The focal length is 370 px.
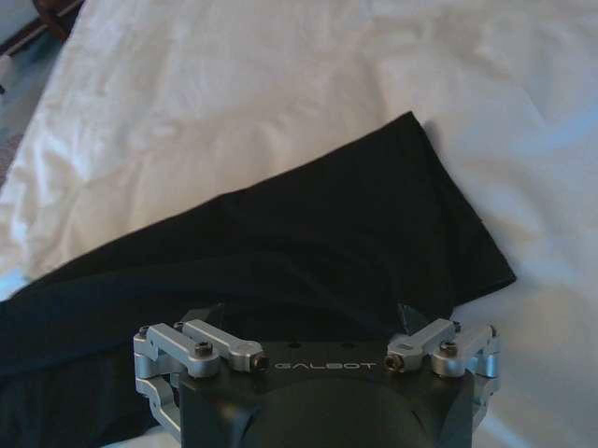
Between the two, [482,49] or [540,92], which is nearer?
[540,92]

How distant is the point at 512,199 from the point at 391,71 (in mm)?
171

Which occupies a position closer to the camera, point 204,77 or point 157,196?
point 157,196

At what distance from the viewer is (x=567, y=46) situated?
257 millimetres

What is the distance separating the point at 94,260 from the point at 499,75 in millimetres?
404

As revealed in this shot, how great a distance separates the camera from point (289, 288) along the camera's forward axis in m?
0.261

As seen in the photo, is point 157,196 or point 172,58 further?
point 172,58

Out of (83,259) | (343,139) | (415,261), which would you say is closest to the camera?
(415,261)

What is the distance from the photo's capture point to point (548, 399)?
0.190 m

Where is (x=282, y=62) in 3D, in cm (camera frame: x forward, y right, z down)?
(41.9, -1.4, -19.0)

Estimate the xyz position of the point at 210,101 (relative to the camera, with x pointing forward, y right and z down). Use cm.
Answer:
(45.0, -10.4, -15.5)

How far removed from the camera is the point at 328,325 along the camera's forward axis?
0.817 ft

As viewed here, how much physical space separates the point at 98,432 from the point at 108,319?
0.290ft

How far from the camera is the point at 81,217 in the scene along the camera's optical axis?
0.457 m

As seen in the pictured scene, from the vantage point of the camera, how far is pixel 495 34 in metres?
0.296

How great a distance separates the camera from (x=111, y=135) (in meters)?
0.510

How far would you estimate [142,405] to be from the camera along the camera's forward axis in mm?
284

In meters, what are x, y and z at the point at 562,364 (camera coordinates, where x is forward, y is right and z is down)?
(0.194, 0.142, 0.074)

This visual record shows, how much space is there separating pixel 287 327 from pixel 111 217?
0.280 metres

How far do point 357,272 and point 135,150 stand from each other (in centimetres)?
35.7

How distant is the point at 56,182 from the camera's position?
544 millimetres

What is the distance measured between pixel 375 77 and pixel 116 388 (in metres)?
0.357

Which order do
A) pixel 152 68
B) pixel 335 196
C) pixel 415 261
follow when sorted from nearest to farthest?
pixel 415 261 → pixel 335 196 → pixel 152 68
